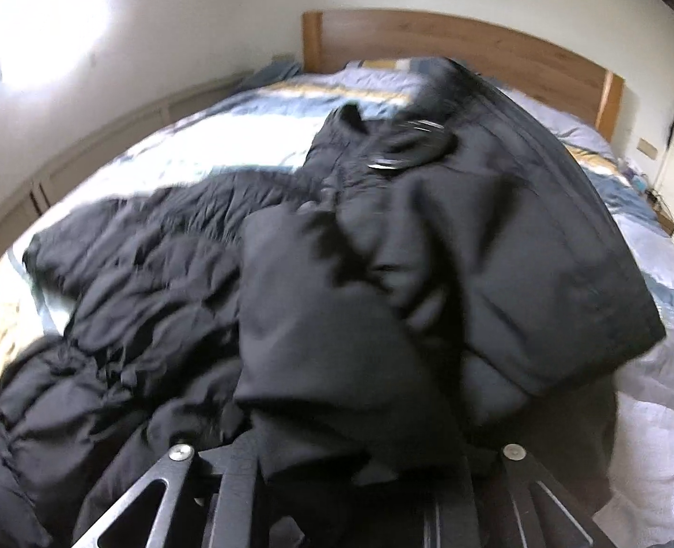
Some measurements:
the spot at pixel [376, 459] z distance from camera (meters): 0.058
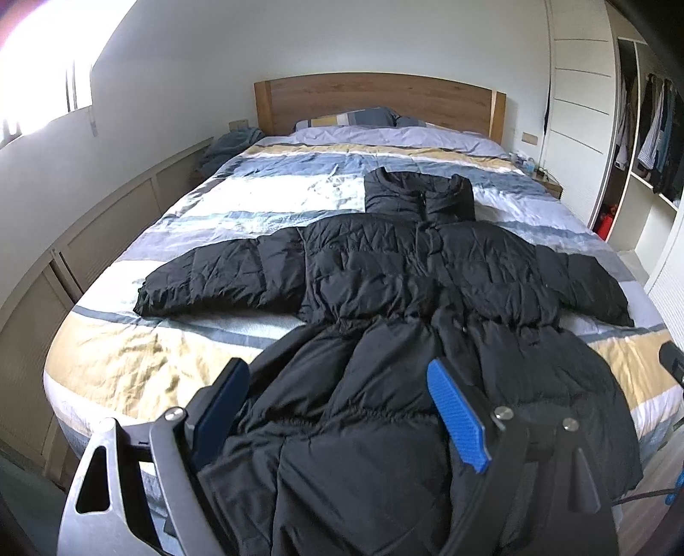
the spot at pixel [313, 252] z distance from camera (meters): 0.484
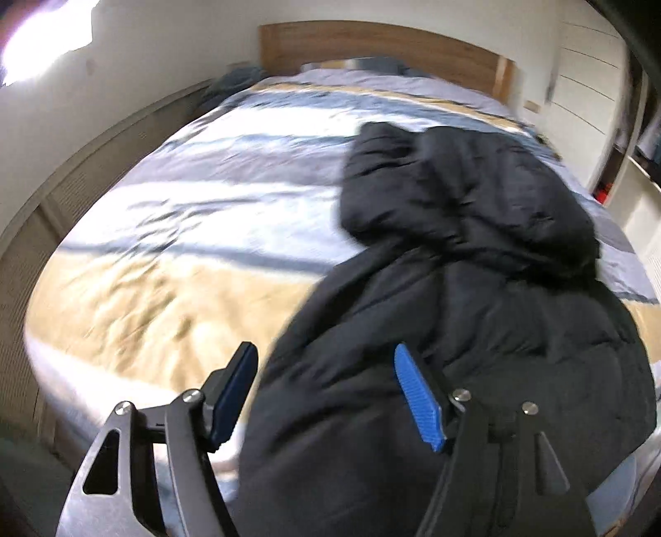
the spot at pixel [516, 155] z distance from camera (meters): 0.227
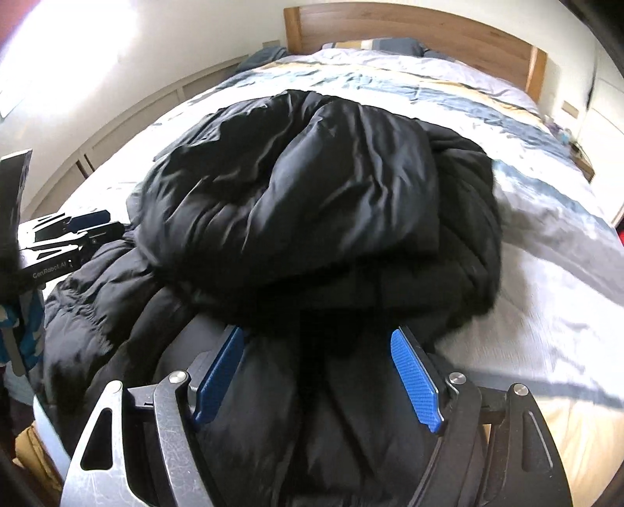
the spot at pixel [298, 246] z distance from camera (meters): 0.139
